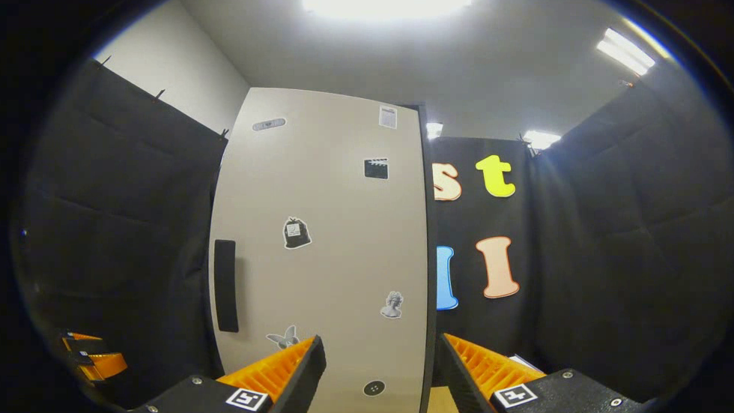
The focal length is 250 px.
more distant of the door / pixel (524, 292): pixel (524, 292)
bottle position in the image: bottle not visible
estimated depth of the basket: not in view
